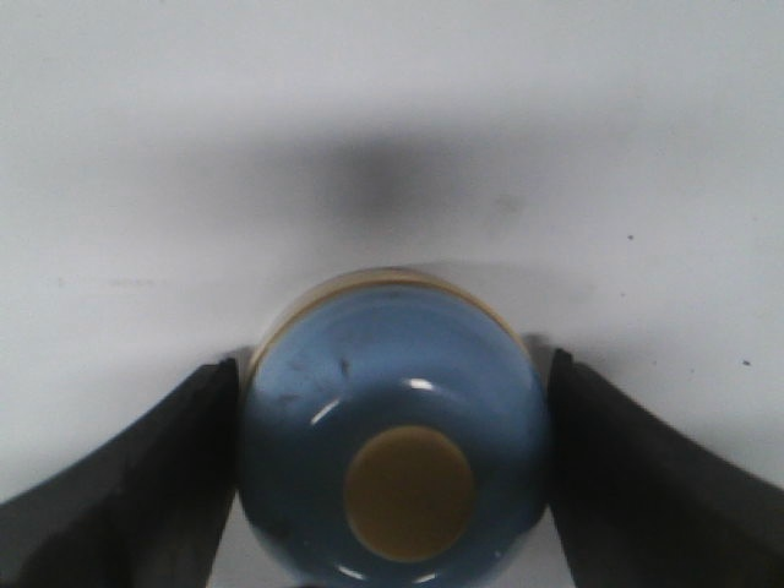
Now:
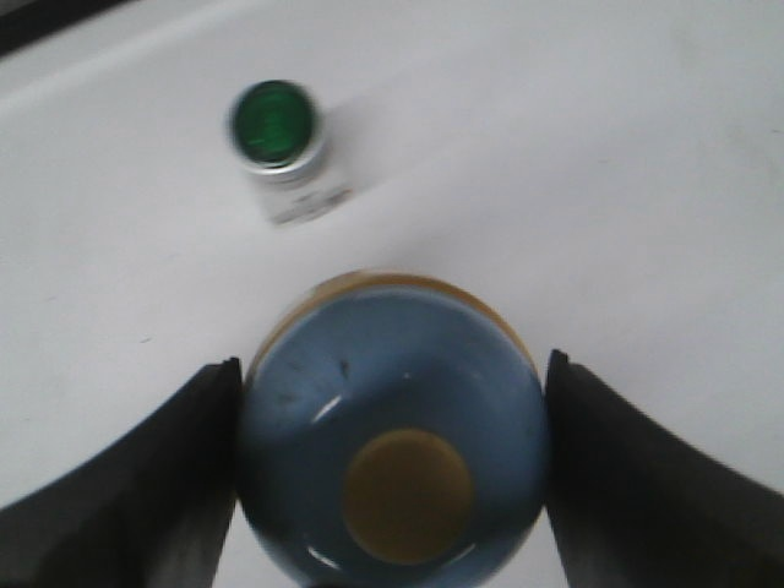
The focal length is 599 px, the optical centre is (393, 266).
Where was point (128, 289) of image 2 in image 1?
[752, 271]
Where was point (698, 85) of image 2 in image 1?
out of view
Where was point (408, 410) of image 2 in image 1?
moved
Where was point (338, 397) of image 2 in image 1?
moved
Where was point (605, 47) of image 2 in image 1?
out of view
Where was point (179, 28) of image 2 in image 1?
out of view
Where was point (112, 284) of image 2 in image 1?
[731, 253]
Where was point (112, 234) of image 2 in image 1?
[760, 172]
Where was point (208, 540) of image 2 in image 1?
on the gripper
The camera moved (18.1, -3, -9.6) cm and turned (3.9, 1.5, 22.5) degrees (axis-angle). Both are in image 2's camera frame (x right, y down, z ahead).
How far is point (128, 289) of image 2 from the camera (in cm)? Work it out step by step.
In image 1: (752, 271)
Lens distortion: small
Corrected for the turn = (752, 271) rotated by (-3.9, -1.5, -22.5) degrees = (713, 178)
Shift in x = 713 − 128 = 585 px
Pixels from centre = 713 − 393 = 320 px
Depth = (focal length × move right − pixels from centre × move ahead) / shift = (599 × 18.1 − 320 × (-9.6)) / 585 = (10841.9 − (-3072)) / 585 = 13913.9 / 585 = 23.8 cm
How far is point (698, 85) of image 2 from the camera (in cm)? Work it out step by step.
In image 1: out of view, so can't triangulate
Depth ≈ 26.9 cm
